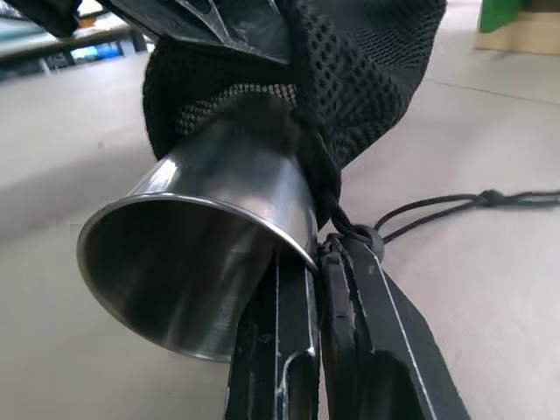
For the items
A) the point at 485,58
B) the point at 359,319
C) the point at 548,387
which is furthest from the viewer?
the point at 485,58

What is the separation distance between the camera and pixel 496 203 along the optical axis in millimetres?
138

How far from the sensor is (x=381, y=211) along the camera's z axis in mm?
138

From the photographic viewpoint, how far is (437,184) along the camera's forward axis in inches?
5.90

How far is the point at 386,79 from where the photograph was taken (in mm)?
113

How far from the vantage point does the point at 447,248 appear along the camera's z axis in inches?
4.80

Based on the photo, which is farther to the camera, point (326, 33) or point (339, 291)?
point (326, 33)

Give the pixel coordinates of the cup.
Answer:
(200, 254)

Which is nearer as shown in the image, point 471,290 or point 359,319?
point 359,319

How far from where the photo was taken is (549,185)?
142mm

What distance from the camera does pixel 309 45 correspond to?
3.64 inches

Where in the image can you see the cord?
(492, 199)

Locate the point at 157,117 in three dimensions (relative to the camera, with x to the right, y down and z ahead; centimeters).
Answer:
(-3.9, -3.1, 11.5)

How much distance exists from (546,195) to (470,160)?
0.113ft

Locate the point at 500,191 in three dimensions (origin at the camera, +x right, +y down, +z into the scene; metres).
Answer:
(0.095, -0.008, 0.142)

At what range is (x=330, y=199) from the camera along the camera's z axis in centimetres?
10.1

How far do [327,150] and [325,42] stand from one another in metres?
0.030

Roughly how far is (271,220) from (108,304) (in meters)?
0.043
